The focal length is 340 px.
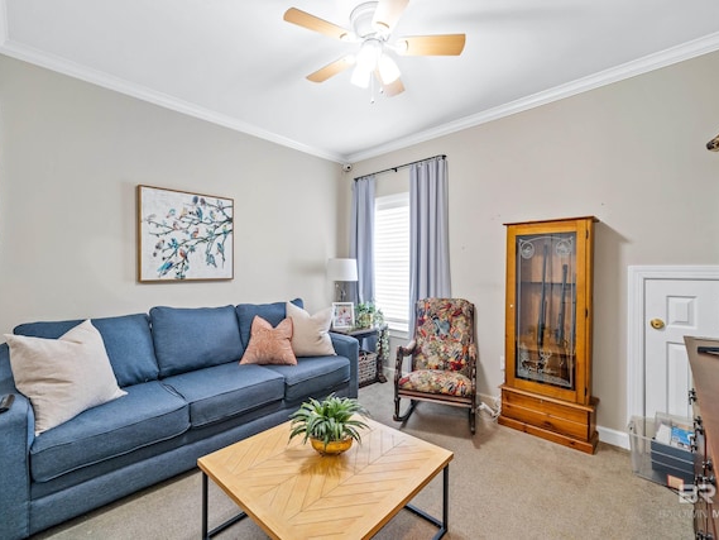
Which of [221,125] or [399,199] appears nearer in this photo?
[221,125]

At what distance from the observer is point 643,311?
7.95 feet

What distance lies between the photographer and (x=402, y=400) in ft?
11.2

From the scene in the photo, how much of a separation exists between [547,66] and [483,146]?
2.77 feet

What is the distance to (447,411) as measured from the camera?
124 inches

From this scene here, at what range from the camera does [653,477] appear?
2.11 metres

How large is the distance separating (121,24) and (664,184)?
11.8 ft

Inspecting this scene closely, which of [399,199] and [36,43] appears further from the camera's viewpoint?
[399,199]

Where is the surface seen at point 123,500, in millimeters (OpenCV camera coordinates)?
(-1313, 1280, 1914)

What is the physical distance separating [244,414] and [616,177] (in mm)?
3169

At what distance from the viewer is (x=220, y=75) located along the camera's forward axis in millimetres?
2577

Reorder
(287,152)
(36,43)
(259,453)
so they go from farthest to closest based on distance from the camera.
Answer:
(287,152) → (36,43) → (259,453)

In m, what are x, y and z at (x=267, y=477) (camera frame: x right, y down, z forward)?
(-0.40, 0.90, 1.49)

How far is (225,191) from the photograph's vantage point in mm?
3319

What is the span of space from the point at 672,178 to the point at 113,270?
13.4ft

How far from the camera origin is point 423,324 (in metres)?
3.39

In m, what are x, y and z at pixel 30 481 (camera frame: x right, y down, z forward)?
(-1.52, 0.98, 1.60)

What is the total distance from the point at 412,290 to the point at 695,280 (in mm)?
2179

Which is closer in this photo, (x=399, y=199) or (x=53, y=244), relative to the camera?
(x=53, y=244)

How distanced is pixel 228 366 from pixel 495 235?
2.57 metres

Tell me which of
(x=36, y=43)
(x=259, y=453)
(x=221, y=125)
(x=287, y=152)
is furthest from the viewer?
(x=287, y=152)

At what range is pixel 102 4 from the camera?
1882 mm

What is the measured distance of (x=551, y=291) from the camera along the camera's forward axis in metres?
2.70
